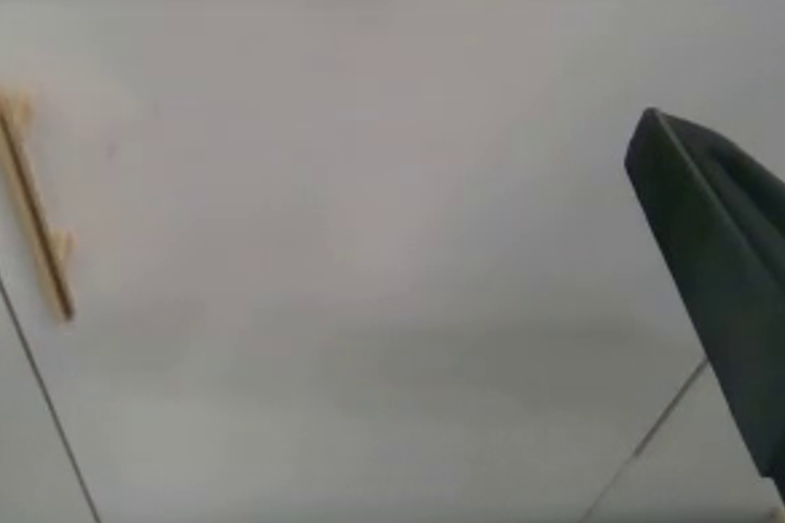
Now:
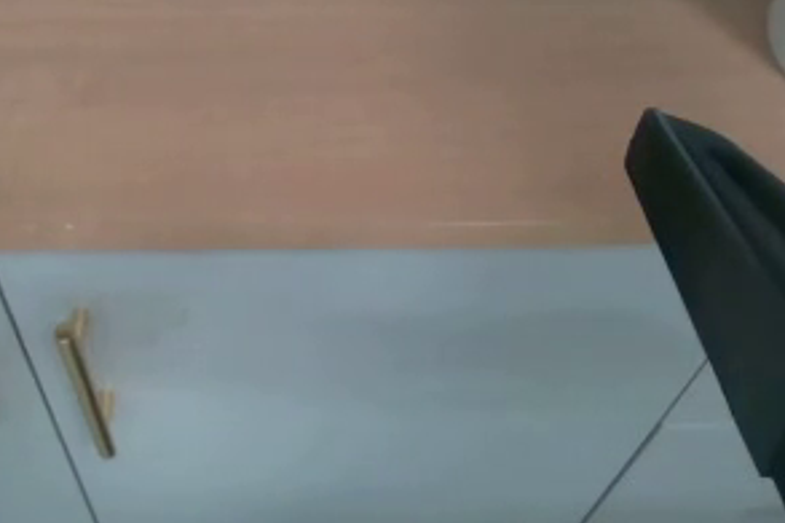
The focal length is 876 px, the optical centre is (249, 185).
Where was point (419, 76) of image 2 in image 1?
out of view
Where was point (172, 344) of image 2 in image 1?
[145, 140]
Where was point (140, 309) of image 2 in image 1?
[98, 70]
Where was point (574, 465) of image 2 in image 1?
[650, 367]
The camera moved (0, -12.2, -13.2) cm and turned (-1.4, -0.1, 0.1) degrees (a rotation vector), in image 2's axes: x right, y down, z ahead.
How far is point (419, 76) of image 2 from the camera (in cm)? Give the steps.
Same point in image 1: out of view, so can't triangulate
Depth by eye ≈ 46.9 cm
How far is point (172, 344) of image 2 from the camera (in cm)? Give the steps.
Same point in image 1: (145, 140)
Lens distortion: small
With the camera's turn undone = (145, 140) rotated by (1.4, 0.1, -0.1) degrees = (146, 119)
Parallax in y = 119 - 344 = -225 px
Pixels from centre = 119 - 185 = -66 px
Depth = (focal length × move down - pixels from centre × move ahead) / parallax = (876 × (-12.2) - (-66) × (-13.2)) / (-225) = (-10687.2 - 871.2) / (-225) = -11558.4 / (-225) = 51.4 cm
